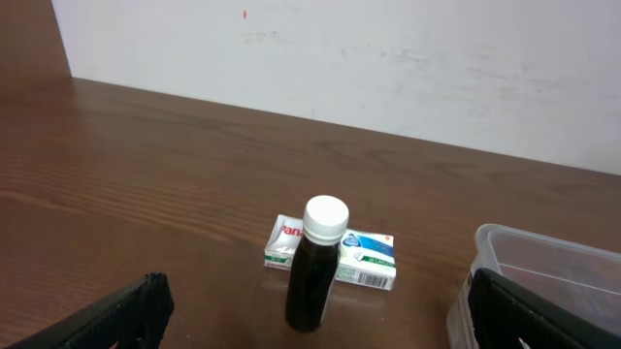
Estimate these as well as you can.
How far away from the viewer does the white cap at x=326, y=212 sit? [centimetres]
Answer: Roughly 20.9 cm.
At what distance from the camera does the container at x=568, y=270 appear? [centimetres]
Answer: It's roughly 24.3 cm from the lens.
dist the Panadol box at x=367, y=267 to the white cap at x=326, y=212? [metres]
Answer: Straight line: 0.100 m.
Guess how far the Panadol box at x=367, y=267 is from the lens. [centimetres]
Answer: Close to 28.1 cm.
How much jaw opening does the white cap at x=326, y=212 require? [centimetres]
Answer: 2.8 cm wide.
